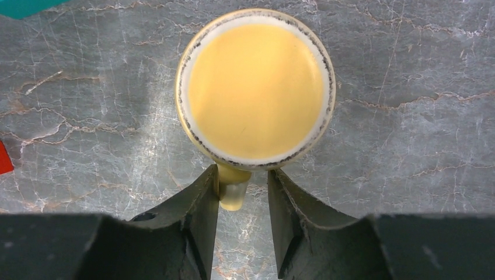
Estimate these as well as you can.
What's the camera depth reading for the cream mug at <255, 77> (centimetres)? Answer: 8.8
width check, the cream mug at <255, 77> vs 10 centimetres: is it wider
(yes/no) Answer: No
